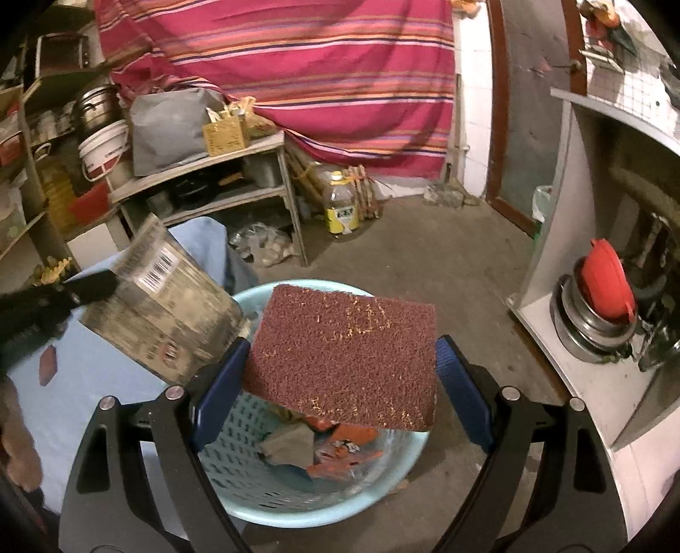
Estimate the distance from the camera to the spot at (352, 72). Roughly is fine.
In this image, the depth of the spot at (352, 72) is roughly 101 centimetres.

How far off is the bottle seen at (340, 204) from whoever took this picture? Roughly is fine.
Looking through the camera, the bottle seen at (340, 204) is about 120 centimetres away.

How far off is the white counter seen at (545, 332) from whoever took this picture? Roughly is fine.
In camera coordinates, the white counter seen at (545, 332) has a depth of 57 centimetres.

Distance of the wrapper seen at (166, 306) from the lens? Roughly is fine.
Looking through the camera, the wrapper seen at (166, 306) is about 16 centimetres away.

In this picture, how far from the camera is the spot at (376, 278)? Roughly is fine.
The z-distance from the camera to the spot at (376, 278) is 106 centimetres.

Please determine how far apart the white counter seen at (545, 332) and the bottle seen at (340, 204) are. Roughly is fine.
The straight-line distance between the white counter seen at (545, 332) and the bottle seen at (340, 204) is 99 centimetres.

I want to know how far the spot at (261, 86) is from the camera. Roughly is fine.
Relative to the camera, the spot at (261, 86) sits at a depth of 97 centimetres.

